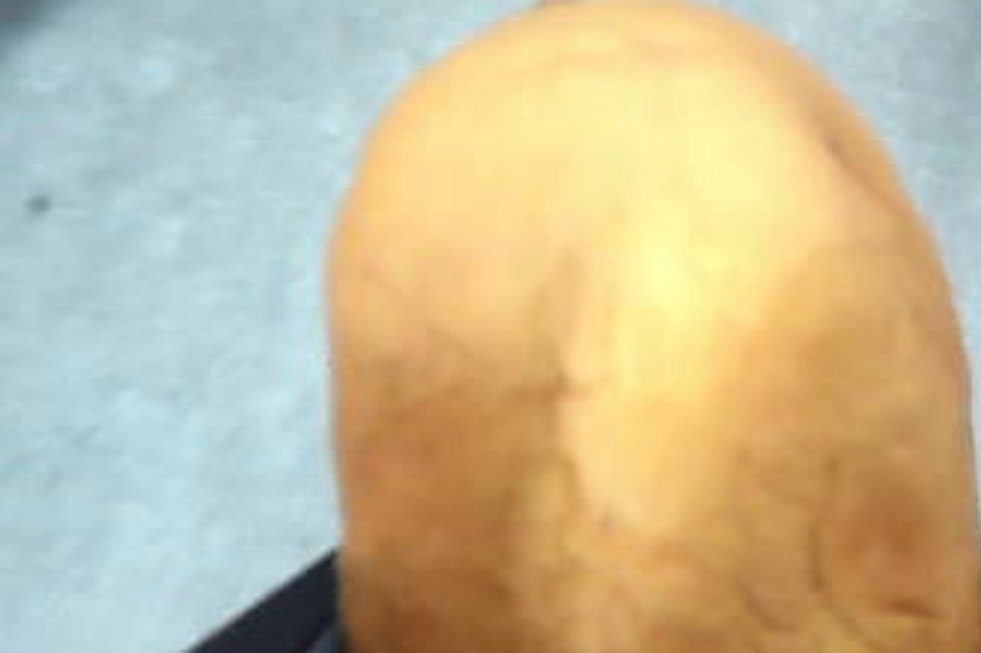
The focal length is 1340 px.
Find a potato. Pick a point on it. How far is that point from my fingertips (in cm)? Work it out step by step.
Where the fingertips would meet: at (699, 625), depth: about 12.3 cm
Potato: at (660, 553), depth: about 8.8 cm
Ahead = object depth - fingertip depth = 8.8 - 12.3 = -3.5 cm
Right of the fingertips: about -0.3 cm
Down from the fingertips: about -1.3 cm
Straight-line distance = sqrt(ahead^2 + right^2 + down^2) = sqrt((-3.5)^2 + (-0.3)^2 + (-1.3)^2) = 3.7 cm
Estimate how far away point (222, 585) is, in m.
0.31
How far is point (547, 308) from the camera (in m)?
0.09
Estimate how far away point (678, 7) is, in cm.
10.5
